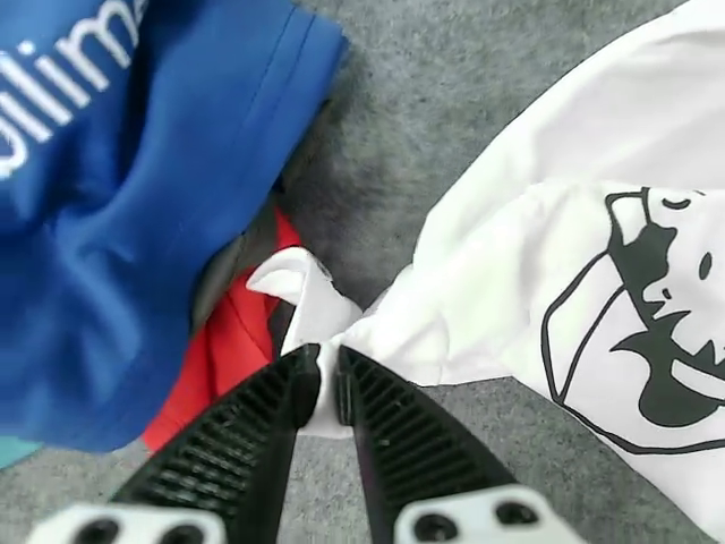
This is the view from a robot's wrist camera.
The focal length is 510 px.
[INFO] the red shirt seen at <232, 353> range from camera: 198 millimetres
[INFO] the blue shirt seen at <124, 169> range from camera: 135 millimetres
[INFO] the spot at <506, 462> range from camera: 243 millimetres
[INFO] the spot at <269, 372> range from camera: 114 millimetres
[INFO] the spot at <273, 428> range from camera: 97 millimetres
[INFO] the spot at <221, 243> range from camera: 157 millimetres
